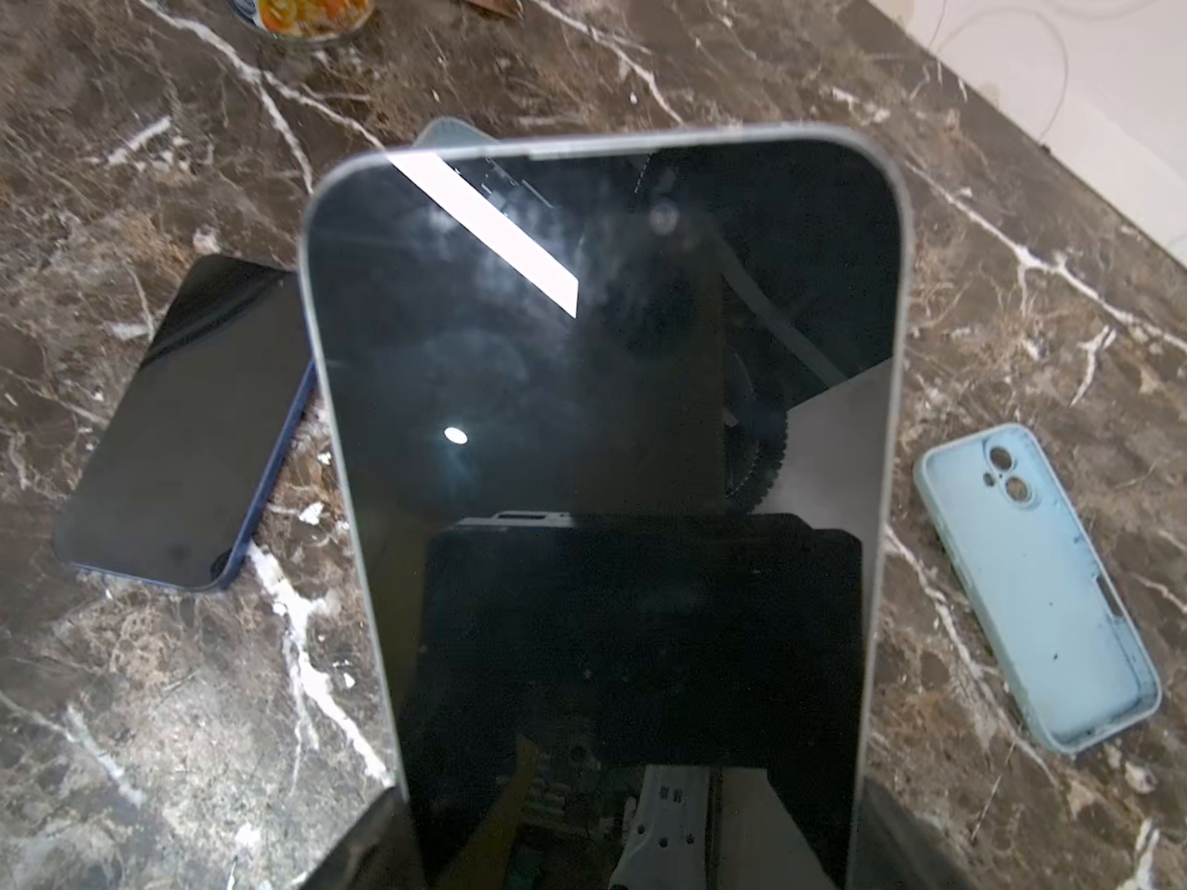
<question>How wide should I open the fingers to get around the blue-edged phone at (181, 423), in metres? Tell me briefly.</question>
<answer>A gripper closing on the blue-edged phone at (181, 423) needs an opening of about 0.075 m.</answer>
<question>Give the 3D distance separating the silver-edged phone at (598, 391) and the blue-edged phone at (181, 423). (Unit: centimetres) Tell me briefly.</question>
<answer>Straight-line distance, the silver-edged phone at (598, 391) to the blue-edged phone at (181, 423): 26.4 cm.</answer>
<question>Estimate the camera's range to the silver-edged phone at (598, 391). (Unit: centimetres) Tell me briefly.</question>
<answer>From the lens, the silver-edged phone at (598, 391) is about 7.0 cm away.</answer>
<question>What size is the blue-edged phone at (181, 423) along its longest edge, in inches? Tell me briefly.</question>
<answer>The actual length of the blue-edged phone at (181, 423) is close to 5.9 in.</answer>
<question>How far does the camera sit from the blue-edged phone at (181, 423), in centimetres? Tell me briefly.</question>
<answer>The estimated depth of the blue-edged phone at (181, 423) from the camera is 24.6 cm.</answer>
